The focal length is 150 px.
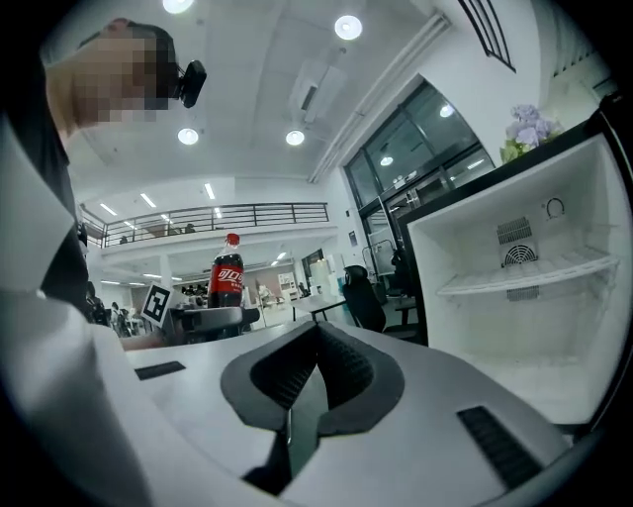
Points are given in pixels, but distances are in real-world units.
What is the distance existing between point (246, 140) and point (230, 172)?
1.234m

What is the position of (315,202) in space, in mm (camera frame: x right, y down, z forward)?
(-100, -1585, 4974)

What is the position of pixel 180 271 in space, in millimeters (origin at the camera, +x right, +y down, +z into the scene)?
(-4158, 696, 3558)

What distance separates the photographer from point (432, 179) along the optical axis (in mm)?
2435

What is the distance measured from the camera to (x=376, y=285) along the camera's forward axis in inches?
149.92

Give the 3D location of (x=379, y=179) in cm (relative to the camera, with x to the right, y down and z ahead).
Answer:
(165.8, -186.8, 366.7)

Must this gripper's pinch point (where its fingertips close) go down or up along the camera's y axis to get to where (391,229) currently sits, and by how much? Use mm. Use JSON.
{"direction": "up", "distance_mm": 545}

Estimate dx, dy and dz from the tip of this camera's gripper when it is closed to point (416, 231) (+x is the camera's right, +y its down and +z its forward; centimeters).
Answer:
(21.3, -9.0, 17.1)

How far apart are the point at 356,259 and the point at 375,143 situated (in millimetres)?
3364

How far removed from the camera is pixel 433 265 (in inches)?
11.10

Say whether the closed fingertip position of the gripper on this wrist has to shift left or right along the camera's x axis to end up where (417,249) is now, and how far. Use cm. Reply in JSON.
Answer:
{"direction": "right", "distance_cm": 21.3}

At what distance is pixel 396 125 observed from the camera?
2.795 meters

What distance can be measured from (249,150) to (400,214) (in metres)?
4.440

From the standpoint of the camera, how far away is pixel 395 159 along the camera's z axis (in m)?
3.117

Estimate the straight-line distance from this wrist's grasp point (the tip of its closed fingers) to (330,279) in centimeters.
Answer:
475.2

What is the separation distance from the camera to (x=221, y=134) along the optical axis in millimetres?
2874

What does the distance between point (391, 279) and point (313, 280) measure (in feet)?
8.835

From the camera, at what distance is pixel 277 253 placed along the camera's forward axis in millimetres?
4966

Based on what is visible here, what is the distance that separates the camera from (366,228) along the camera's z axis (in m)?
4.222

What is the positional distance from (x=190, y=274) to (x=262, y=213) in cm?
289.4

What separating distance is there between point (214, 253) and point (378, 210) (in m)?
4.651

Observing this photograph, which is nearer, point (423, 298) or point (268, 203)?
point (423, 298)

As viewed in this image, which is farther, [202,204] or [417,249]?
[202,204]

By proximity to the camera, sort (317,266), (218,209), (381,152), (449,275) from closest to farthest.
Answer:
(449,275)
(381,152)
(218,209)
(317,266)

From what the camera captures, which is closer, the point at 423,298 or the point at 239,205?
the point at 423,298

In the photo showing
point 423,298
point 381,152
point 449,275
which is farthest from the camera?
point 381,152

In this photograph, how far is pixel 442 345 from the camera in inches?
10.04
